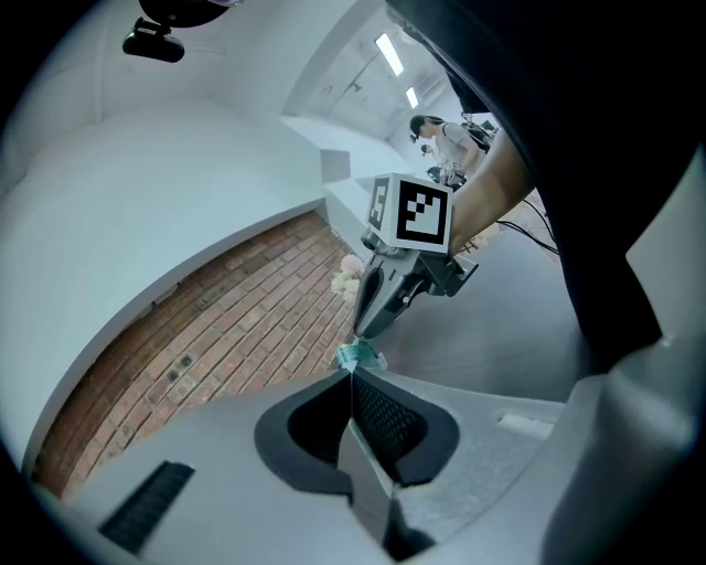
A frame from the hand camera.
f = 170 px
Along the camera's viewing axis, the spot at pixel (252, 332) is 575 millimeters out.
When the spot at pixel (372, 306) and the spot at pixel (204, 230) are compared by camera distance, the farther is the spot at pixel (204, 230).
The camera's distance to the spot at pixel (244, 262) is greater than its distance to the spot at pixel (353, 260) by 151 millimeters.
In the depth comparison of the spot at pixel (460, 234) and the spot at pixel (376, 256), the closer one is the spot at pixel (460, 234).
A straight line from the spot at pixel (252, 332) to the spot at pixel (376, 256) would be 595 millimeters long.
